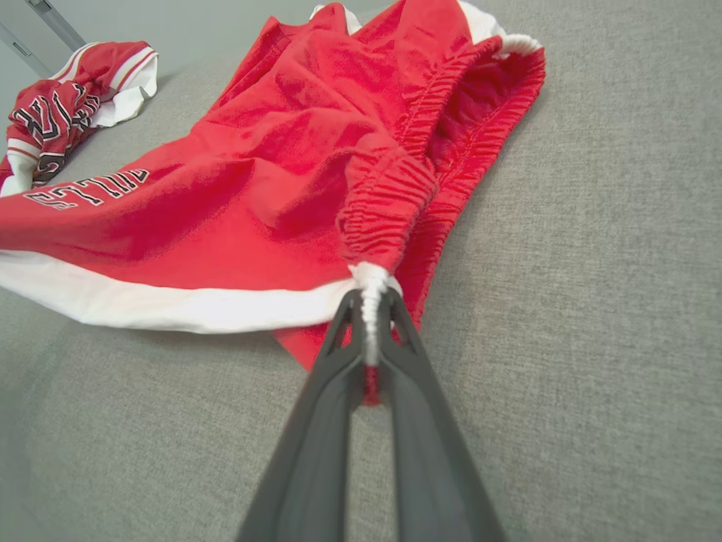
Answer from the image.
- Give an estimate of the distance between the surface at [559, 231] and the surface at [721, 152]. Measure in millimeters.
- 63 millimeters
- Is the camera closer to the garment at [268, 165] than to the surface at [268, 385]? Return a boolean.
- False
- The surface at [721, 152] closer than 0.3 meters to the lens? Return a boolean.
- True
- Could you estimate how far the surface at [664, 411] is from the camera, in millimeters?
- 99 millimeters
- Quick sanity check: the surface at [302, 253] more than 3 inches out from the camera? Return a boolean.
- True
